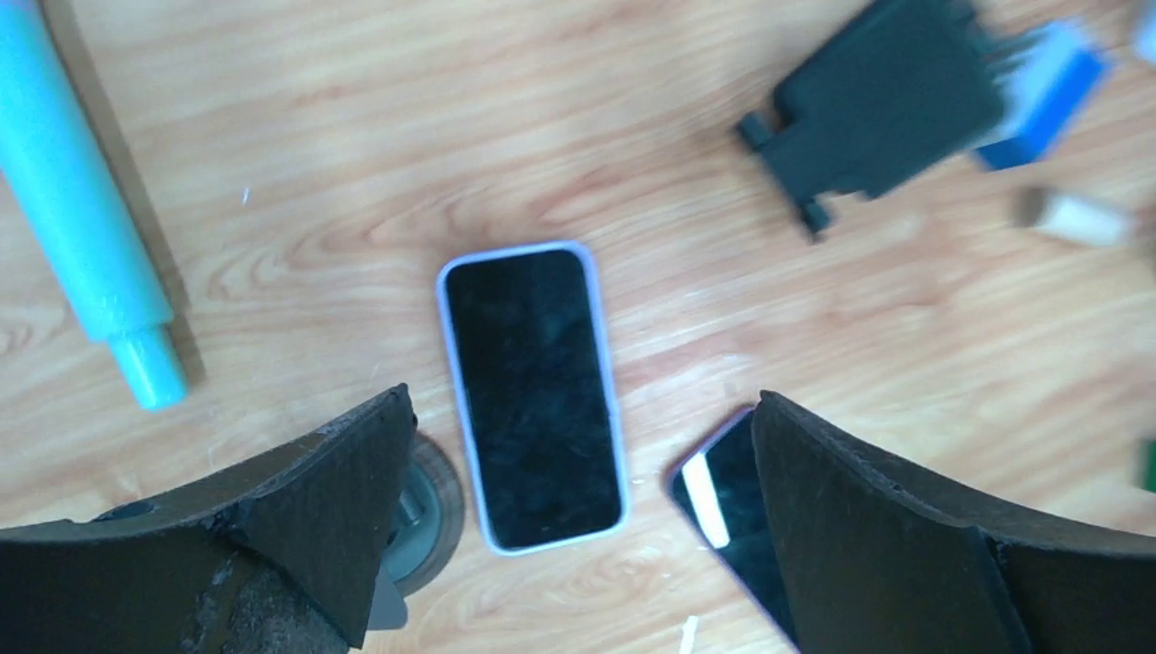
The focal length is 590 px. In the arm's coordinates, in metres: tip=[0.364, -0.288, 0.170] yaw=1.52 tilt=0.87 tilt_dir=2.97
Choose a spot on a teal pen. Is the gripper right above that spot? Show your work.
Teal pen: pixel (53, 164)
Where the gripper would land: (540, 359)
Gap right in the picture ≈ -0.198 m
Gap up in the picture ≈ 0.080 m
Picture right, in the arm's axes = (cos(yaw), sin(yaw)) = (cos(1.52), sin(1.52)) = (0.051, 0.999)
Picture up, in the arm's axes = (-sin(yaw), cos(yaw)) = (-0.999, 0.051)
Move = gap right × picture right + gap up × picture up = -0.198 × (0.051, 0.999) + 0.080 × (-0.999, 0.051) = (-0.090, -0.194) m
New position = tip + move = (0.364, -0.288) + (-0.090, -0.194) = (0.274, -0.482) m
Distance to move = √((-0.090)² + (-0.194)²) = 0.214 m
Lined up (within 0.02 m)? 0.214 ≥ 0.02, so no
